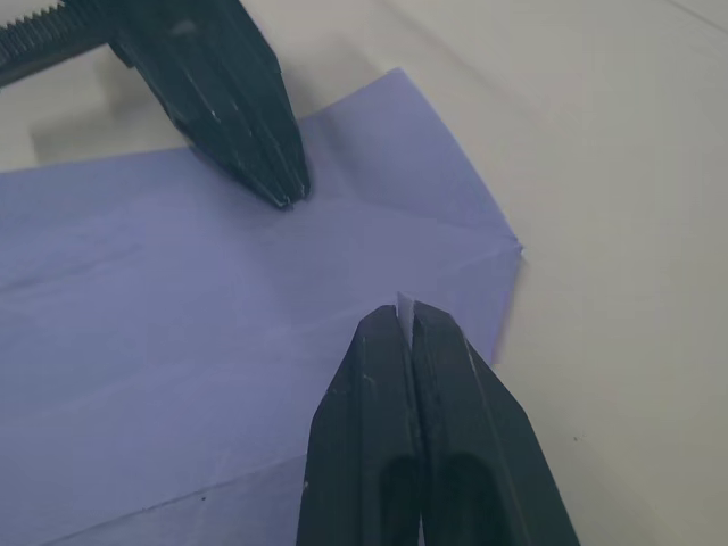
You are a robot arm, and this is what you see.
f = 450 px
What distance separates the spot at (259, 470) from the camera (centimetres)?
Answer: about 8.6 centimetres
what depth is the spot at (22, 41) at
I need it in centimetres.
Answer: about 11.3 centimetres
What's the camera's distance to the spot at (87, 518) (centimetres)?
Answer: about 8.1 centimetres
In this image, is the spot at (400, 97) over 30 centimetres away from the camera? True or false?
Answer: false
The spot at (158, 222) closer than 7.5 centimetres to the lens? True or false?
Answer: false
